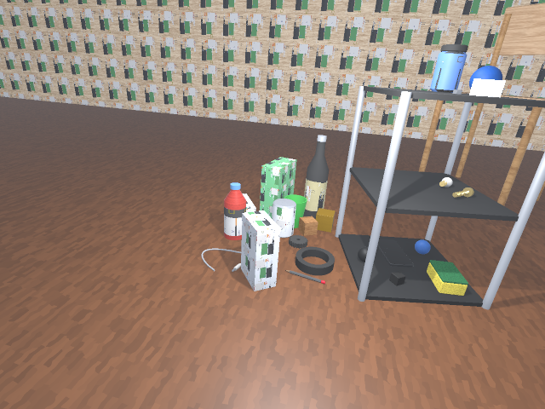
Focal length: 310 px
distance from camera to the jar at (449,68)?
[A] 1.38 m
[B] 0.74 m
B

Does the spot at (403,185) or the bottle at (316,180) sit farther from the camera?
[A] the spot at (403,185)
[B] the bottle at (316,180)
B

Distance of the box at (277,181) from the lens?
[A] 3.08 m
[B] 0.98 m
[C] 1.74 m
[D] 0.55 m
B

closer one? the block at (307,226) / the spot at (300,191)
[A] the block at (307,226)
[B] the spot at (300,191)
A

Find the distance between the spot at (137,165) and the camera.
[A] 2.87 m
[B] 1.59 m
B

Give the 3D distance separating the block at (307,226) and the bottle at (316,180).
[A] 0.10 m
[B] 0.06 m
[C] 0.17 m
C

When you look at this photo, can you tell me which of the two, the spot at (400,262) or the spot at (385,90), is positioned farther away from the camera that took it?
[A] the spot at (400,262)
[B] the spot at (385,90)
A

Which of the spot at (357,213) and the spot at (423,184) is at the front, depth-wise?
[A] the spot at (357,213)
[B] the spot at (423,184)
B

